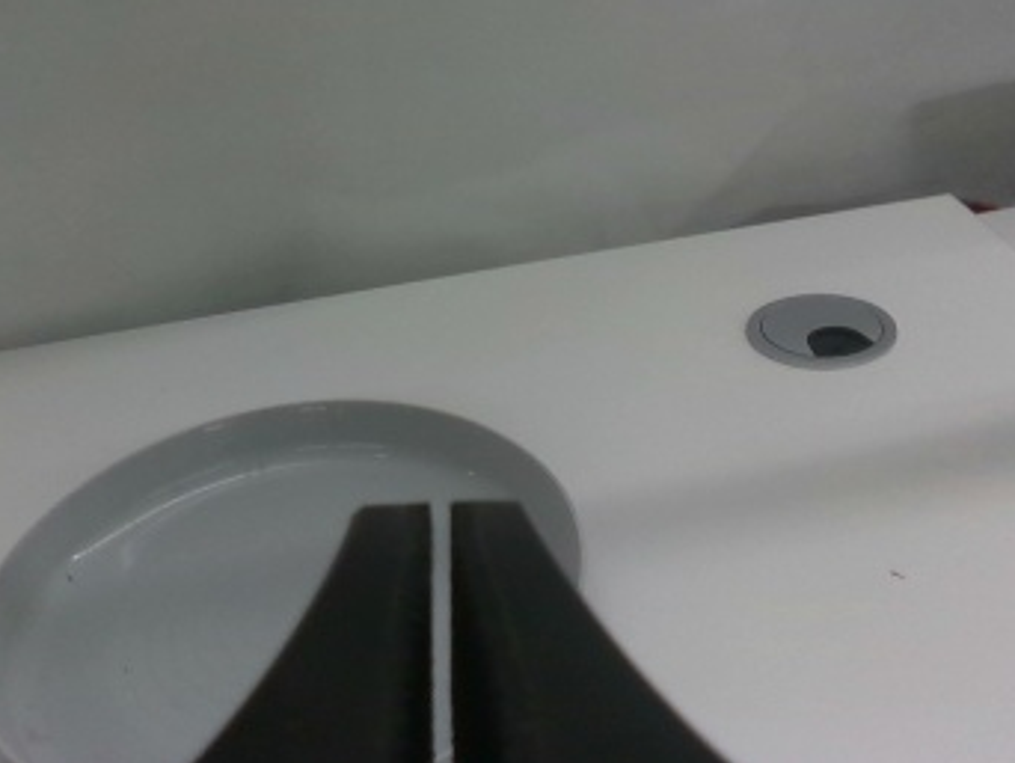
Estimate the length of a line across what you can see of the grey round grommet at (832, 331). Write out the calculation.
Physical span ≈ 5.5 cm
Endpoints: (749, 331), (894, 331)
Span in pixels = 894 − 749 = 145 px
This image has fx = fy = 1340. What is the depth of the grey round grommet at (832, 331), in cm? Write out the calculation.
Depth = focal length × physical span ÷ span in pixels = 1340 × 5.5 ÷ 145 = 50.8 cm
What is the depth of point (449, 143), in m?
0.620
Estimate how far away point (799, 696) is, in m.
0.365
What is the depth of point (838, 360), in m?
0.517
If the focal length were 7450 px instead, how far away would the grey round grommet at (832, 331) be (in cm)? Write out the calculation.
Depth = focal length × physical span ÷ span in pixels = 7450 × 5.5 ÷ 145 = 282.6 cm
